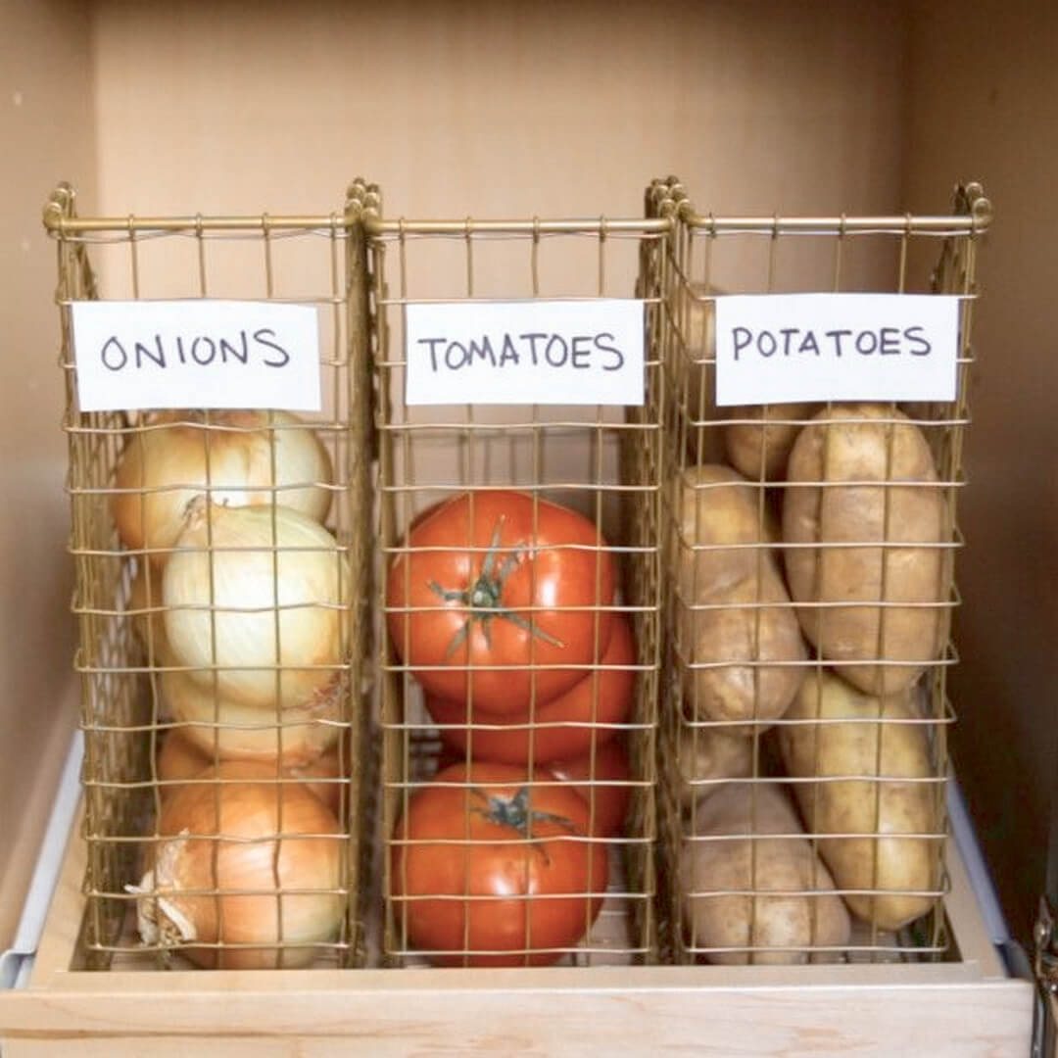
Input: Not the length, the width: how wide is the tomato at (x=501, y=600)? (in cm)
Output: 8.0 cm
Input: For a 2.7 cm opening, is the potato at (x=867, y=525) narrow enough?
Output: No
Input: What does the potato at (x=867, y=525) measure lengthwise? (in cm)
Output: 10.3 cm
Input: Looking at the wire basket at (x=171, y=635), how wide is it? (in cm)
Output: 10.5 cm
Input: Can you estimate how long the onion at (x=223, y=472) is? (in cm)
Output: 8.0 cm
